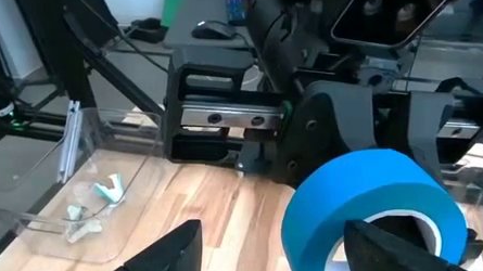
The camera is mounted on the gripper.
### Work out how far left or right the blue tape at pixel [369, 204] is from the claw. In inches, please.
right by 1.1 inches

